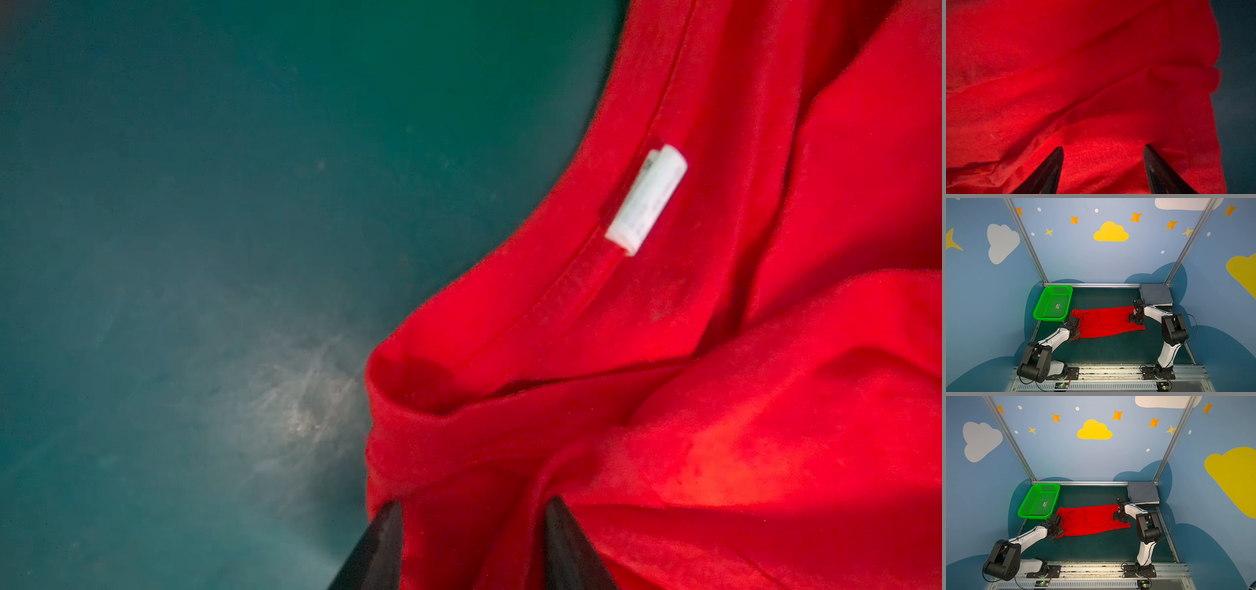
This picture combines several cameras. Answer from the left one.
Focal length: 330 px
Left or right: where is the small white neck label at x=646, y=200 relative to the jaws?
right
Along the viewing direction, how far away is the small white neck label at x=646, y=200? Roughly is fine.
roughly 9 centimeters
Give the up/down error between the gripper's forward axis and the small white neck label at x=646, y=200, measured in the wrist camera view. Roughly is fine.
up: 7 centimeters
